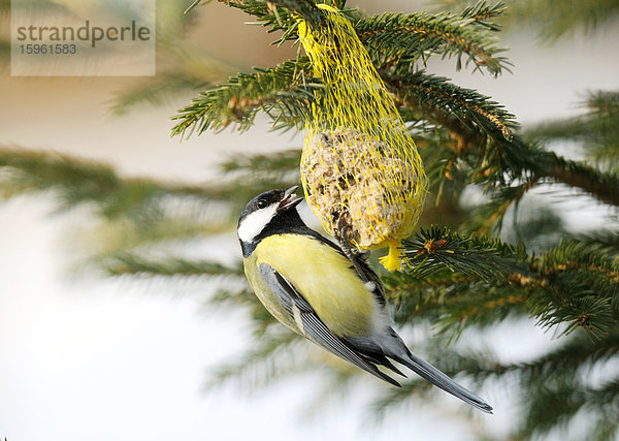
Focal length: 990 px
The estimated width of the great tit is 0.042 metres.
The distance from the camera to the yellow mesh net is 0.396 metres.
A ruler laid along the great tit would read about 0.142 metres.
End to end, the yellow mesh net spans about 0.109 metres.
